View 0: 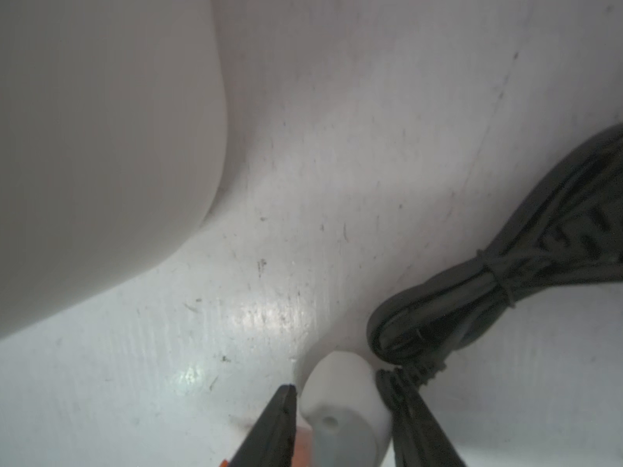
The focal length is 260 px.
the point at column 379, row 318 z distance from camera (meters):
0.091
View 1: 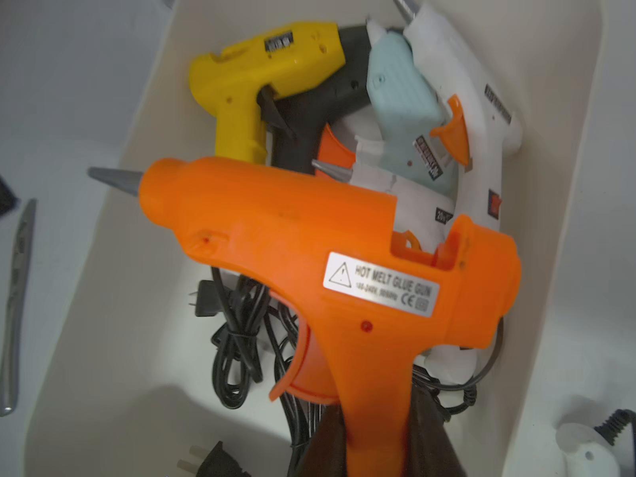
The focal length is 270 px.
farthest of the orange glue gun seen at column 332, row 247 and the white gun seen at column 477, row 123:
white gun
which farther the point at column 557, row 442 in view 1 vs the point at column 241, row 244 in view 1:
point at column 557, row 442 in view 1
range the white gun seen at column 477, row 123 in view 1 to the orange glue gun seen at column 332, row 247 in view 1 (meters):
0.138
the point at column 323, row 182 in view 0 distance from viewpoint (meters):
0.089
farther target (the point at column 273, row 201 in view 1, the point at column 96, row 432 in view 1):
point at column 96, row 432 in view 1
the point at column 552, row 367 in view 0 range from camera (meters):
0.088
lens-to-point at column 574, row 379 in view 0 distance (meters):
0.088
